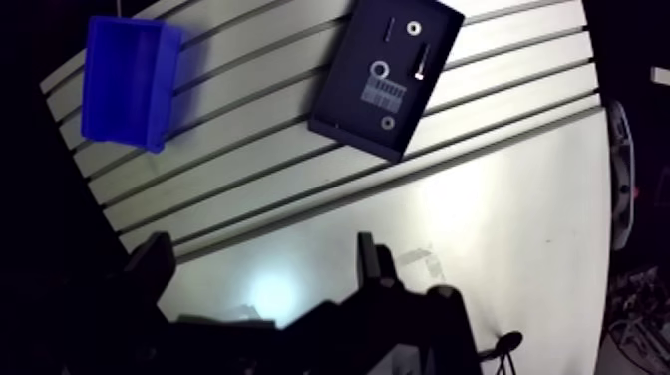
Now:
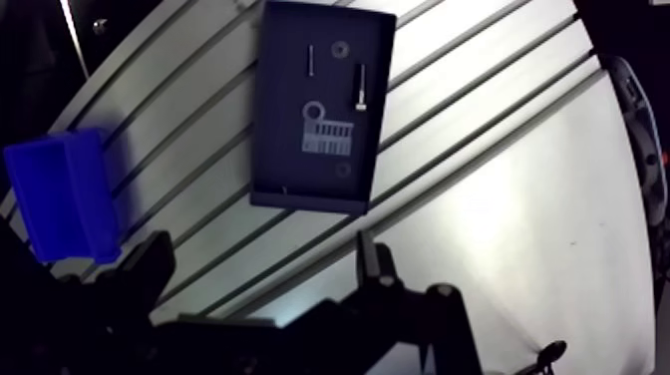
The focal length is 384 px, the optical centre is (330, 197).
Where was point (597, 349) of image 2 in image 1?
[546, 351]
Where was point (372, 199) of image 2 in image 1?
[405, 154]
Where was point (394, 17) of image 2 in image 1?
[463, 16]
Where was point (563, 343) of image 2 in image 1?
[520, 335]
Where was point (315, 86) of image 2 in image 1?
[386, 50]
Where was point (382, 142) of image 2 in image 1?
[427, 108]
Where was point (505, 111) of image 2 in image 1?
[521, 115]
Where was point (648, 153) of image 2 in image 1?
[623, 183]
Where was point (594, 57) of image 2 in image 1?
[597, 95]
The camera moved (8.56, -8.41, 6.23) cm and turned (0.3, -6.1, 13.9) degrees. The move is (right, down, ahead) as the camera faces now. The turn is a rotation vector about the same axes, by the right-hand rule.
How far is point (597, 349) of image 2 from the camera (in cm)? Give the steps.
Same point in image 1: (546, 351)
Lens distortion: too large to triangulate
Estimated depth ≈ 54.7 cm
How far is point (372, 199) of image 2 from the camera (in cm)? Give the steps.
Same point in image 1: (405, 154)
Lens distortion: small
With the camera's turn undone = (405, 154) rotated by (-0.3, 6.1, -13.9) degrees = (435, 133)
Disparity in y = 133 - 199 = -66 px
Pixels from centre = 133 - 197 = -64 px
Depth = (focal length * move down - pixels from centre * move ahead) / disparity = (384 * (-8.41) - (-64) * 6.23) / (-66) = (-3229.44 - (-398.72)) / (-66) = -2830.72 / (-66) = 42.9 cm
